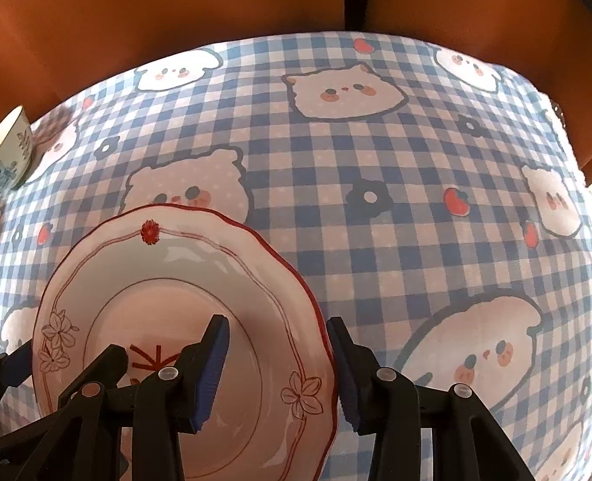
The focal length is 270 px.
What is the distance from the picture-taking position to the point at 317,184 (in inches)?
6.41

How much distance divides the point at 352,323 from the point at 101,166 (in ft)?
0.759

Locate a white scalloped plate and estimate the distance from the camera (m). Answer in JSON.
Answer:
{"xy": [175, 271], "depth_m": 0.123}

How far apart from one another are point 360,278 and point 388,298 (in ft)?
0.063

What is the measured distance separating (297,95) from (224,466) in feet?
0.824

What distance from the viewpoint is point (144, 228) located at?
11.9cm

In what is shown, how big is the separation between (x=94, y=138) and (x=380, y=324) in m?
0.296

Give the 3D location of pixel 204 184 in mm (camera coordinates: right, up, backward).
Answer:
(-60, 37, -166)

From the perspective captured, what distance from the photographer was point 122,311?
12.0 centimetres

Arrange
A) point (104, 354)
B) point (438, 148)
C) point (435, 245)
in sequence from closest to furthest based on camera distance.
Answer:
point (104, 354) → point (435, 245) → point (438, 148)

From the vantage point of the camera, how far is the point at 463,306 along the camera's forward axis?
131 millimetres

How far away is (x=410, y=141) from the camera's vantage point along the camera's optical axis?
0.177 meters

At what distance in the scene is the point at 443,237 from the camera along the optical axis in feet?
0.486

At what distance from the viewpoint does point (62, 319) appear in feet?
0.340

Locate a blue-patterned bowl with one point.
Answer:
[1,159]

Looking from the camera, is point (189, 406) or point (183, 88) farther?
point (183, 88)

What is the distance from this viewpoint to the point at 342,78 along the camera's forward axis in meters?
0.208

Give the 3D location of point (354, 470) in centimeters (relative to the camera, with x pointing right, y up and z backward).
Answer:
(3.5, -12.1, -9.9)

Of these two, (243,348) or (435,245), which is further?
(435,245)
